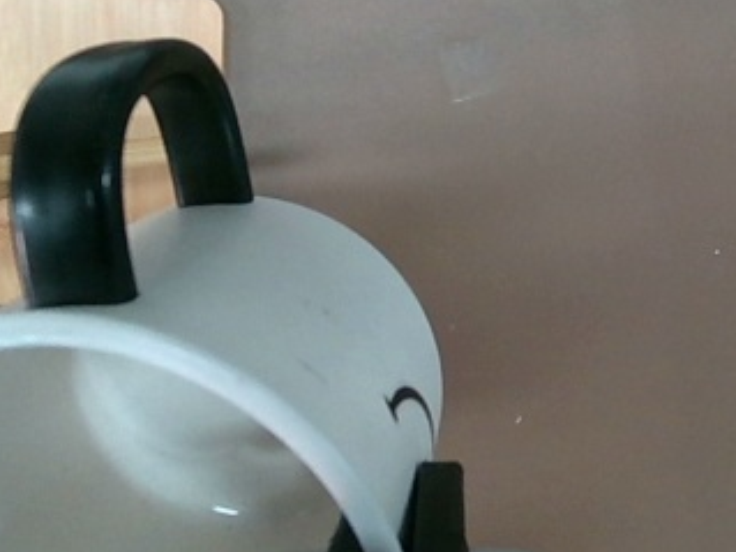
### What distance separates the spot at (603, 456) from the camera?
51.1 cm.

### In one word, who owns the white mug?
Unknown

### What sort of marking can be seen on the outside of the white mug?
There is a dark curved line, like a small hook, on its side.

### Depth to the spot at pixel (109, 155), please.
13.3 cm.

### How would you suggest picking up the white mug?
Hold it securely by its looped handle and keep it steady as you lift.

